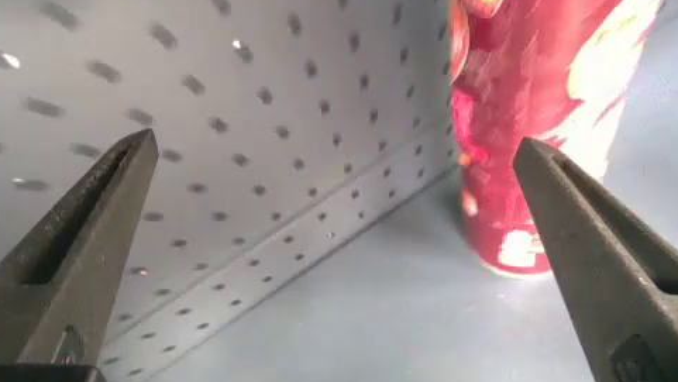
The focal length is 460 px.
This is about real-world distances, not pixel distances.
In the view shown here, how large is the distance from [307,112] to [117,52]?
91 millimetres

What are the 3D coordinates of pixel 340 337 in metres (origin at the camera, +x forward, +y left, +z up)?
(0.282, 0.000, -0.088)

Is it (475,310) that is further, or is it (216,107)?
(475,310)

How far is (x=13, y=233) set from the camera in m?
0.172

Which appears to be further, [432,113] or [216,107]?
[432,113]

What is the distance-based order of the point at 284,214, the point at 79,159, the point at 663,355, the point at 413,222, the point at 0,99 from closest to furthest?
the point at 663,355
the point at 0,99
the point at 79,159
the point at 284,214
the point at 413,222

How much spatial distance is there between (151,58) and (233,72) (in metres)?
0.034

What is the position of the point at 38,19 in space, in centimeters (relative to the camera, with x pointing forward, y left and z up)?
(13.2, 9.3, 5.3)

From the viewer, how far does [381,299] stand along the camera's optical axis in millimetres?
290

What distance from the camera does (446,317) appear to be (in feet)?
0.916

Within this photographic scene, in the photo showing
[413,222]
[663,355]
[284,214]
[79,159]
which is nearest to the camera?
[663,355]

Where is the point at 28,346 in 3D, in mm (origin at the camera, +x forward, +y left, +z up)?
(66, 47, -24)

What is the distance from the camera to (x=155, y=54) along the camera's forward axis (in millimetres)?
160

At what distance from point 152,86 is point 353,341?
0.617 ft

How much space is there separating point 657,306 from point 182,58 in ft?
0.513

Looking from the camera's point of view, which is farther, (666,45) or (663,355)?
(666,45)

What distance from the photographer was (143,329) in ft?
0.816

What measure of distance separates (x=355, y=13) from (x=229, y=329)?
0.677 ft

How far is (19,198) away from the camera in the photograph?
0.164m

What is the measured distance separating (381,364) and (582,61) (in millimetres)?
193

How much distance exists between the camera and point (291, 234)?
0.890 feet

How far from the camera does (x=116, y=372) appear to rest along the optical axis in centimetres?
25.9

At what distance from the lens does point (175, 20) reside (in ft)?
0.515
